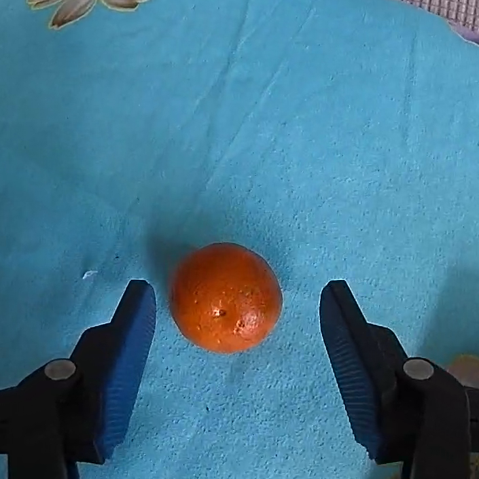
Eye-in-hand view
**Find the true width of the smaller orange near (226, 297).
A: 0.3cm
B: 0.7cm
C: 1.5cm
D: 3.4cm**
D

